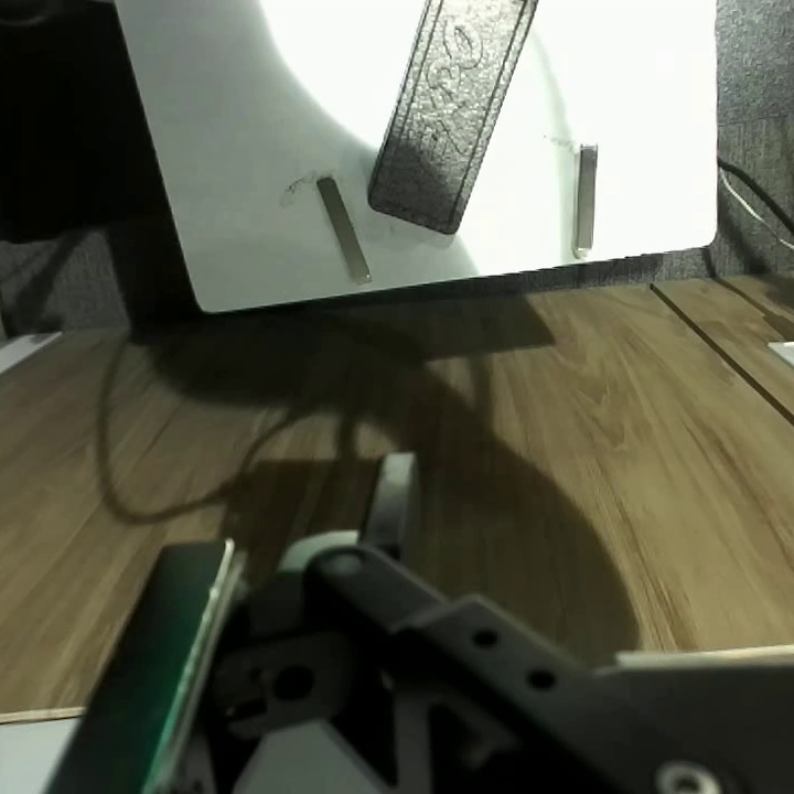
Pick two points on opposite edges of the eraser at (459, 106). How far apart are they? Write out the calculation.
Real span ~ 5.1 cm
Edge pixels: (401, 87), (497, 119)
Span in the image = sqrt((497 - 401)**2 + (119 - 87)**2) = 101 px
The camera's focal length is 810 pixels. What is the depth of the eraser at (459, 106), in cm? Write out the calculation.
Depth = focal length * real span / span in the image = 810 * 5.1 / 101 = 40.9 cm
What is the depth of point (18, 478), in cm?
75.9
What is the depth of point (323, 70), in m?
0.425
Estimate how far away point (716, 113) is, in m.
0.474
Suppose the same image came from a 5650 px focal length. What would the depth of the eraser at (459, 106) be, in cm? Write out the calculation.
Depth = focal length * real span / span in the image = 5650 * 5.1 / 101 = 285.3 cm
